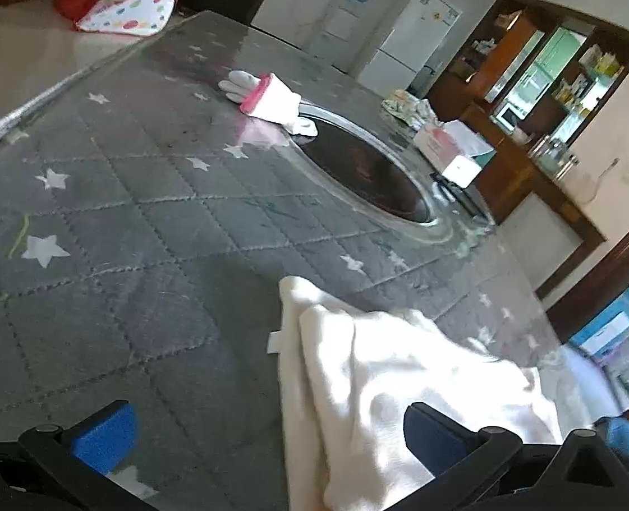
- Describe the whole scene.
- A gripper with blue pads is held over a table with a quilted-looking surface and a star pattern, and a folded cloth lies in front of it. Farther back on the table are a glove, a round dark inset and a box. Wooden shelving with a mirror or glass panels stands in the background.
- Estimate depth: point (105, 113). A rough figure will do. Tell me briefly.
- 32 centimetres, roughly.
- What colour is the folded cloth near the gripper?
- The folded cloth is white.
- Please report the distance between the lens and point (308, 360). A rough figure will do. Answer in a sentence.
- I'd say 22 centimetres.
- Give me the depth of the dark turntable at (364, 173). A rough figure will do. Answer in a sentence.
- It's 54 centimetres away.
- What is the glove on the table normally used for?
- It is normally worn on a hand to protect it or keep it clean.
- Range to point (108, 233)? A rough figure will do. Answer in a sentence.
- That's 22 centimetres.
